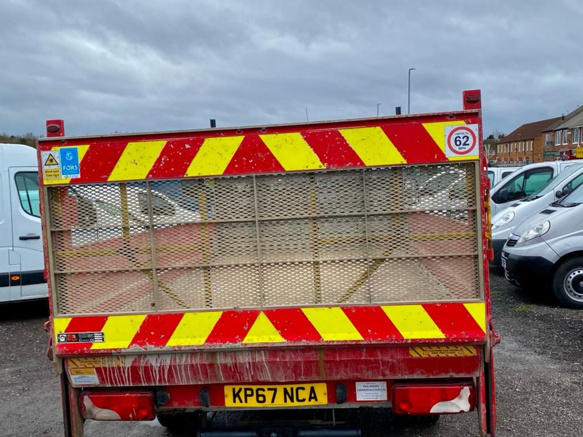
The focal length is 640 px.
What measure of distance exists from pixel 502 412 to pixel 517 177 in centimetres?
940

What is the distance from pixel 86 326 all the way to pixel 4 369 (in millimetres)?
3970

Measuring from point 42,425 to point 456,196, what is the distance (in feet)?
12.4

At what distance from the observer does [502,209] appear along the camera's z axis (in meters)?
13.2

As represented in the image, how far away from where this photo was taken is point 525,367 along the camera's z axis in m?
6.11

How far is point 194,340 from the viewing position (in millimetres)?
3235

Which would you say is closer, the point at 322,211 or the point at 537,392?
the point at 322,211

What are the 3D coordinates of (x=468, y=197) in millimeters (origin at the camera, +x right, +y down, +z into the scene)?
(854, -104, 3102)

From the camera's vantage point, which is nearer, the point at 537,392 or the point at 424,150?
the point at 424,150

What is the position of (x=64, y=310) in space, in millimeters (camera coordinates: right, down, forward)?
(-1188, 483, 3294)

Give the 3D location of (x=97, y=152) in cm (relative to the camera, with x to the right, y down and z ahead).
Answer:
(-97, -33, 316)

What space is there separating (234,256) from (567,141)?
72.4 m

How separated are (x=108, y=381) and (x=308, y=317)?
3.71 ft

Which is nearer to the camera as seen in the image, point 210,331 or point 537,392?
point 210,331

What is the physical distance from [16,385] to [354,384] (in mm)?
4078

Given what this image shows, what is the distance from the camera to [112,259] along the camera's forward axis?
10.8 ft

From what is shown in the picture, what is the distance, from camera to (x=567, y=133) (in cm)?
6902

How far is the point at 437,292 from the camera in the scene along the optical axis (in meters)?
3.19

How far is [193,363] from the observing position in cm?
327

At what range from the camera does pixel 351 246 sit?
3.21 meters

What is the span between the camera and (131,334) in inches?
128
